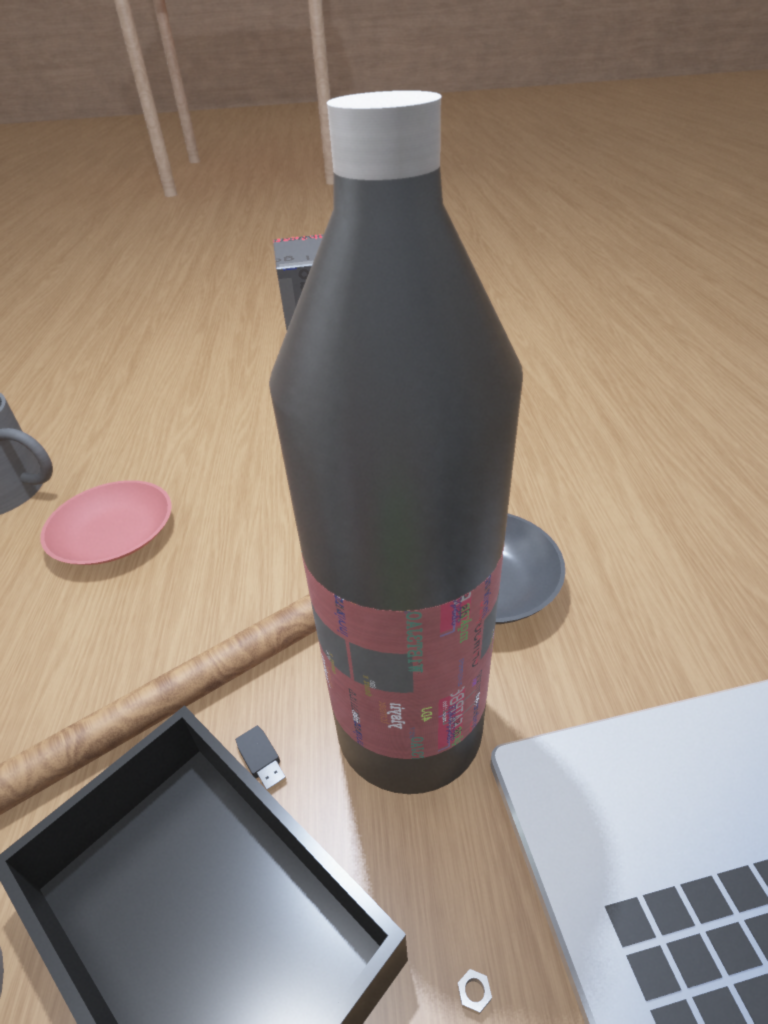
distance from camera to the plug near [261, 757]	0.340 m
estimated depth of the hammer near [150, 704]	0.352 m
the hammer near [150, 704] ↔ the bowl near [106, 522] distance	0.213 m
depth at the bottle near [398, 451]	0.179 m
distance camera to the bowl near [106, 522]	0.510 m
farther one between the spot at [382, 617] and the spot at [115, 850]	the spot at [115, 850]
